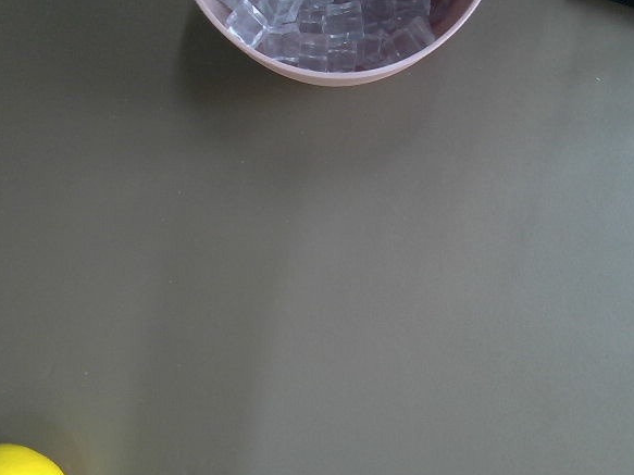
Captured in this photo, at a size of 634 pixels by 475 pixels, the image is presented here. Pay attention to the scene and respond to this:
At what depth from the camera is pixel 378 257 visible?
391 mm

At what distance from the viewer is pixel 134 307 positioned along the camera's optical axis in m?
0.392

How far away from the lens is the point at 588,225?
389mm

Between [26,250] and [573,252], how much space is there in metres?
0.426

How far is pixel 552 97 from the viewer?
0.392 m

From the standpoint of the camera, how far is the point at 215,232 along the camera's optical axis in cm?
39.3

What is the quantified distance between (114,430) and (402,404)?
22.3 centimetres

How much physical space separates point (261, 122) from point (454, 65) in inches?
6.19

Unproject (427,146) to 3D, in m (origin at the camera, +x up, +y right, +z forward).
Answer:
(0.071, 0.087, 0.392)

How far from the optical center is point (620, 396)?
0.385m

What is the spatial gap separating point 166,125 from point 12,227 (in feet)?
0.472

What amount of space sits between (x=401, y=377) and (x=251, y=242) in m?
0.157

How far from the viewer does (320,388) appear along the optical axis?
1.276ft

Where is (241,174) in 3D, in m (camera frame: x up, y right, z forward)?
(0.049, -0.058, 0.394)

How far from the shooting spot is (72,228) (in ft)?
1.294

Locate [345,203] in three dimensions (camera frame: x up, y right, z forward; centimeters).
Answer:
(2.6, 2.2, 39.2)

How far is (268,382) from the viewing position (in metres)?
0.390

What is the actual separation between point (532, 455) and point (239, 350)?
24.1 cm
